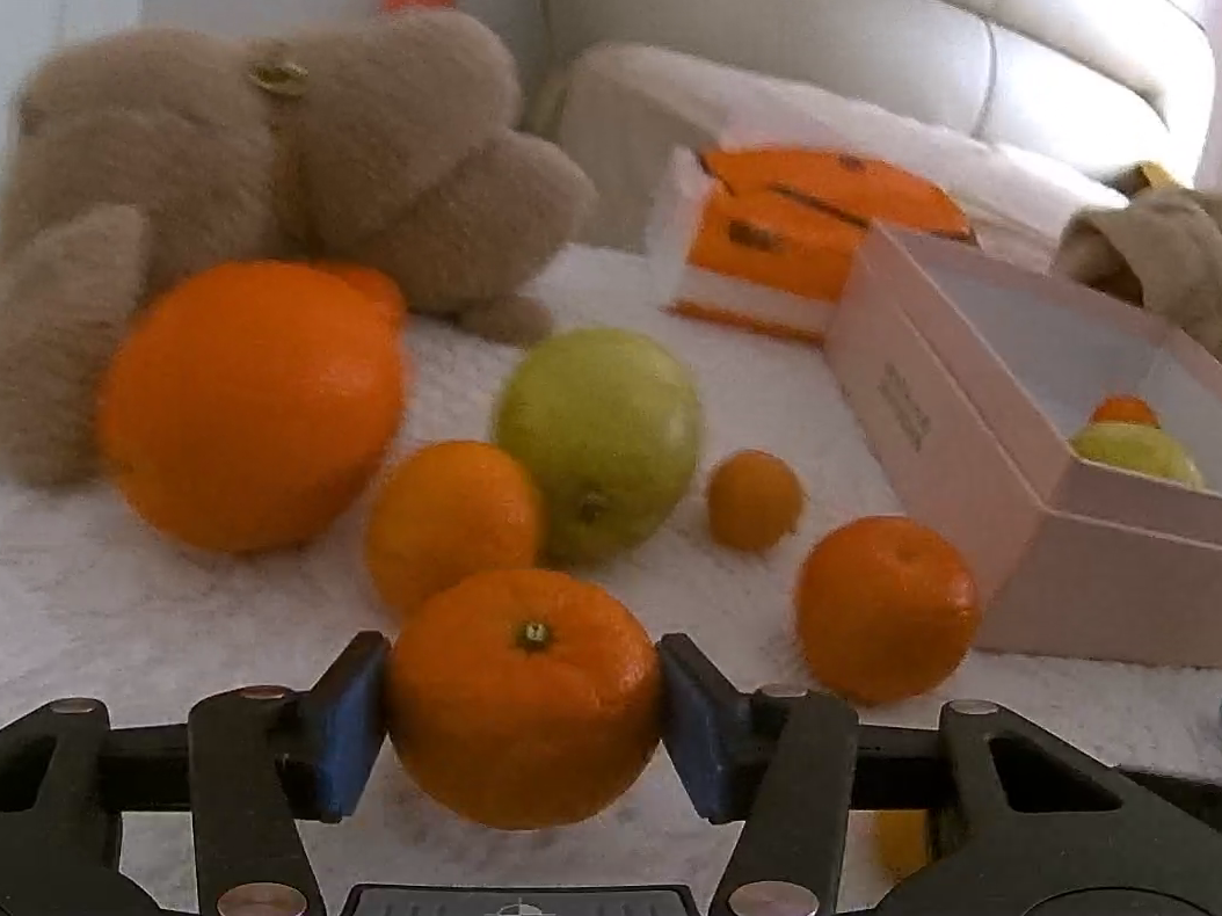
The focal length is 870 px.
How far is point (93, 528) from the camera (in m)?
0.208
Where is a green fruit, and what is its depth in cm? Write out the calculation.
Position in the image: (596, 438)
Edge pixels: (557, 332), (652, 535)
Apparent size = sqrt((652 - 557)^2 + (535 - 332)^2) = 224 px
Real size ≈ 5.9 cm
Distance = focal length * real size / apparent size = 870 * 5.9 / 224 = 22.9 cm
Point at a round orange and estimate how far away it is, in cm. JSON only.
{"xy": [886, 606], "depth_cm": 19.0}
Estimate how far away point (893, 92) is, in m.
1.502
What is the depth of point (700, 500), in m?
0.272
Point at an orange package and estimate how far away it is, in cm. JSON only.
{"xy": [805, 218], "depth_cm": 37.3}
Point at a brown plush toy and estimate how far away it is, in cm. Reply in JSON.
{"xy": [283, 177], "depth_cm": 28.0}
